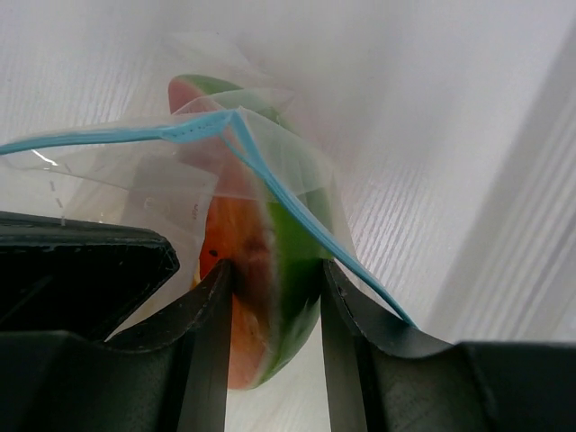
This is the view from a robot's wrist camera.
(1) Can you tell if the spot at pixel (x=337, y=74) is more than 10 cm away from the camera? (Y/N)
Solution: Y
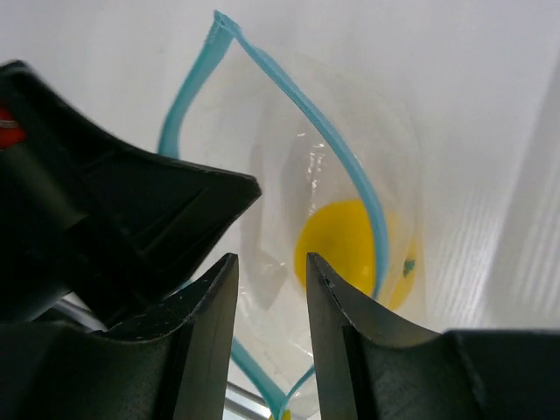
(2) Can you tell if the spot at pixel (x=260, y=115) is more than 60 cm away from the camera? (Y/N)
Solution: N
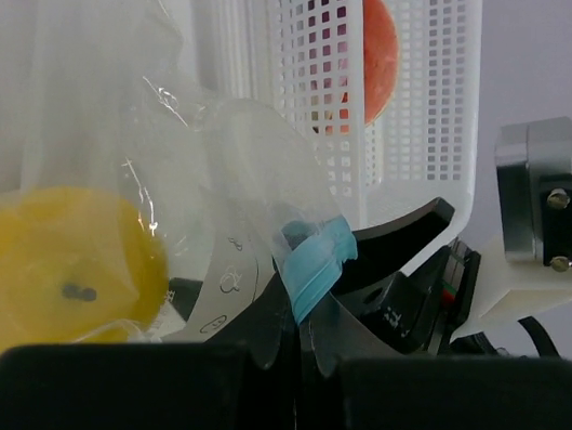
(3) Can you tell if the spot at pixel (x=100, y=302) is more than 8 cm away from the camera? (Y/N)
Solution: Y
